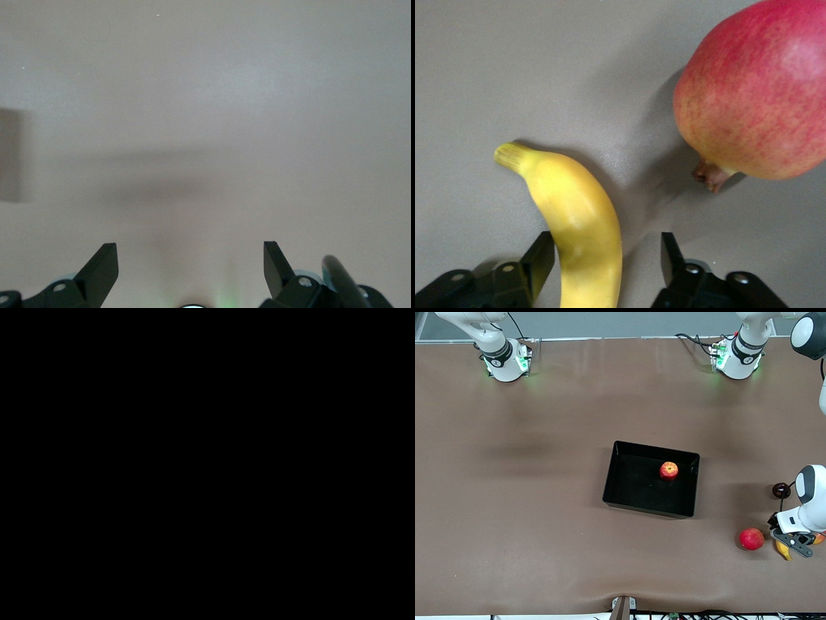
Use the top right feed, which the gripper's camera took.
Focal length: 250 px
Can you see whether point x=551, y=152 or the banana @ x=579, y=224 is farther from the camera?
Comparing how far point x=551, y=152 and the banana @ x=579, y=224 are from the camera, the farther is point x=551, y=152.
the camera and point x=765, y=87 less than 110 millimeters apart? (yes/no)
Yes.
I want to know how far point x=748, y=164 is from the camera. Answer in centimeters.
The distance from the camera to point x=748, y=164 is 9.9 centimeters.
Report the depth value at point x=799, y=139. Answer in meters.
The distance between the lens and point x=799, y=139 is 0.085 meters.
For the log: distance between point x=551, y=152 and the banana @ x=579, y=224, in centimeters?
The distance from point x=551, y=152 to the banana @ x=579, y=224 is 5.1 centimeters.
